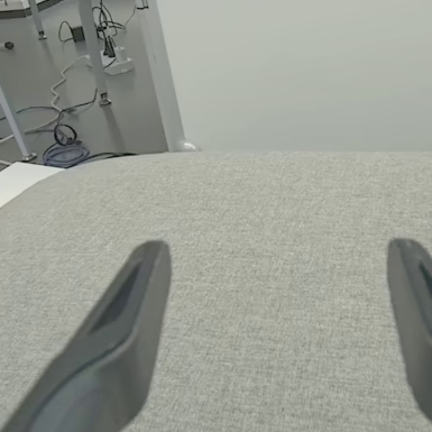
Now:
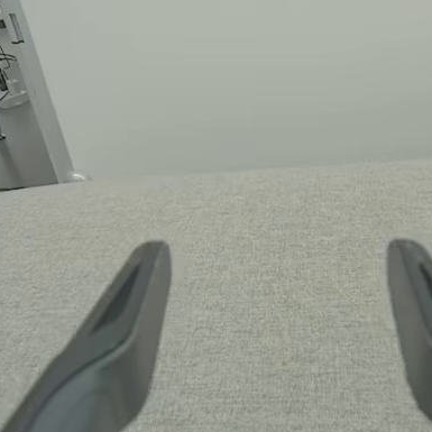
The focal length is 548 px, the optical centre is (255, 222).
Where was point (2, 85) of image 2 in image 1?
[110, 52]
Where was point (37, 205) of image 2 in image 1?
[163, 174]
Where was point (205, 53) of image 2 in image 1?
[332, 26]
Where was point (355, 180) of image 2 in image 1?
out of view
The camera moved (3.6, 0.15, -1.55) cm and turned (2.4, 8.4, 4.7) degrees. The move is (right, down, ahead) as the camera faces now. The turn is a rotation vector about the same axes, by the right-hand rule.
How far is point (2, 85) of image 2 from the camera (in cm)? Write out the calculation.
In image 1: (110, 52)
Lens distortion: small
Corrected for the turn = (110, 52) rotated by (-2.4, -8.4, -4.7) degrees = (9, 85)
Disparity in x = 9 − 2 = 7 px, too small to triangulate
Depth by eye ≈ 196.3 cm
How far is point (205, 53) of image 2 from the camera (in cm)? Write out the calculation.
In image 1: (332, 26)
Lens distortion: small
Corrected for the turn = (332, 26) rotated by (-2.4, -8.4, -4.7) degrees = (236, 51)
Disparity in x = 236 − 205 = 31 px
Pixels from centre = 236 − 255 = -19 px
Depth = (focal length × move right − pixels from centre × move ahead) / disparity = (548 × 3.6 − (-19) × (-1.55)) / 31 = (1972.8 − 29.45) / 31 = 1943.35 / 31 = 62.7 cm
